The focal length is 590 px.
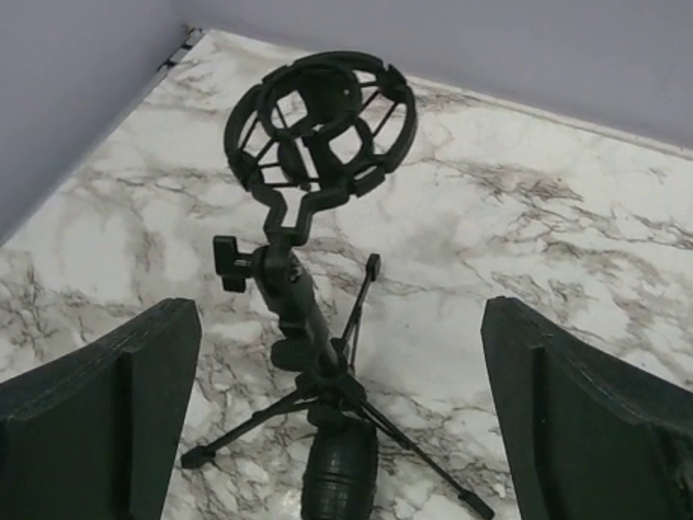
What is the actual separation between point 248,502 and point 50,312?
23.4 cm

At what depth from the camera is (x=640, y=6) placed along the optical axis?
0.40 metres

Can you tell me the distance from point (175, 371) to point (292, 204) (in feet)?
0.52

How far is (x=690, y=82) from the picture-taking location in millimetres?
431

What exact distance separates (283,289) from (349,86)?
0.10m

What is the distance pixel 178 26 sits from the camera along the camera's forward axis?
0.68 m

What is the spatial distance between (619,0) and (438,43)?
0.16 m

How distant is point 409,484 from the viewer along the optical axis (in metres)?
0.38

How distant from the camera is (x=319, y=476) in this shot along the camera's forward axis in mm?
349

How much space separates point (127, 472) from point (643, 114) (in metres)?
0.49

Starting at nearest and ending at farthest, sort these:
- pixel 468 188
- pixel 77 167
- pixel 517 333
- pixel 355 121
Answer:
pixel 517 333, pixel 355 121, pixel 468 188, pixel 77 167

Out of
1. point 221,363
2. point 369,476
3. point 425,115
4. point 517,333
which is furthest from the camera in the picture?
point 425,115

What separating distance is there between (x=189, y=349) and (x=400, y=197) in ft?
1.20

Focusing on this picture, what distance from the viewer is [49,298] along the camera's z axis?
1.627 ft

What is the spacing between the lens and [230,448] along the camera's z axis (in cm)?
40.8

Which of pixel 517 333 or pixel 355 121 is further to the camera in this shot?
pixel 355 121

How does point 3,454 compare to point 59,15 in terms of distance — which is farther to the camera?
point 59,15

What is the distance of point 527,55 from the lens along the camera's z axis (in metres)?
0.49

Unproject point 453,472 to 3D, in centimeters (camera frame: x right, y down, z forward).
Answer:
(6.8, 13.4, 37.6)

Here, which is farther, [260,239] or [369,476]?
[260,239]

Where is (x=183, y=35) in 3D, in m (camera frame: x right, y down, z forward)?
(-0.193, -0.265, 0.695)

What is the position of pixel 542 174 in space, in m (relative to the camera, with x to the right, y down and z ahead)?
(0.162, -0.071, 0.483)

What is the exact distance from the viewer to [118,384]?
0.338 feet
